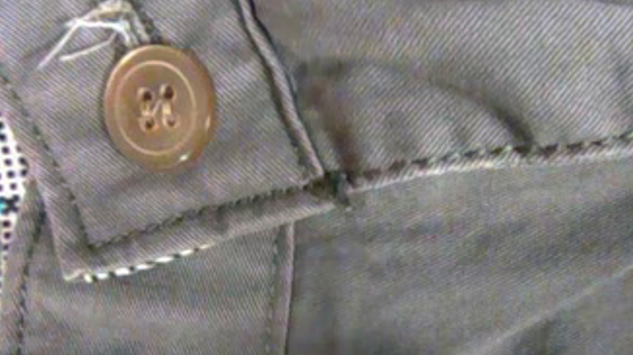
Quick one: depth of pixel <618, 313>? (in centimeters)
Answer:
10.4 centimeters.
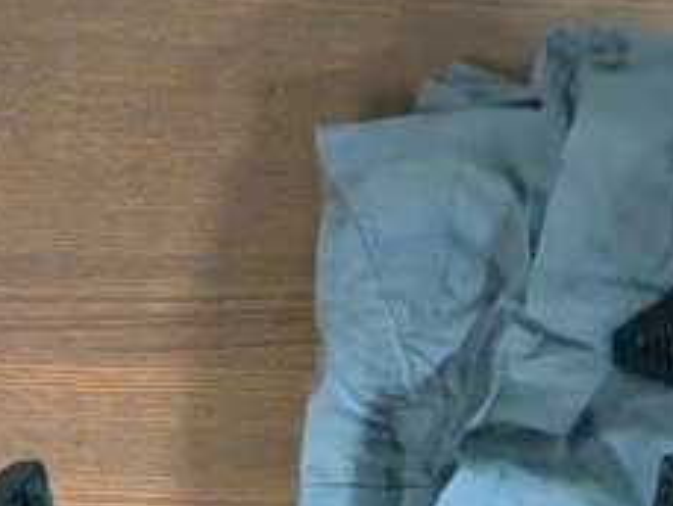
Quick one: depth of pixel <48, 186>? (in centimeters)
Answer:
42.8 centimeters.
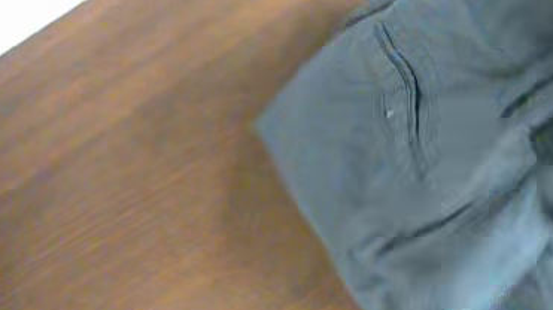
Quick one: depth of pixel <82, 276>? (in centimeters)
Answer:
45.0 centimeters.
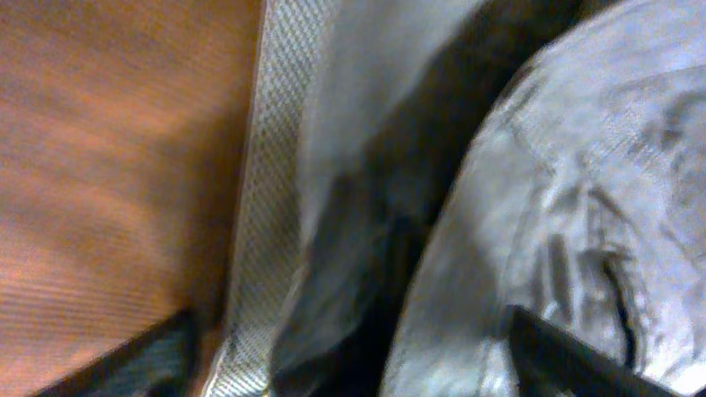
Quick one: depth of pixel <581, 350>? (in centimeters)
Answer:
6.8 centimeters.
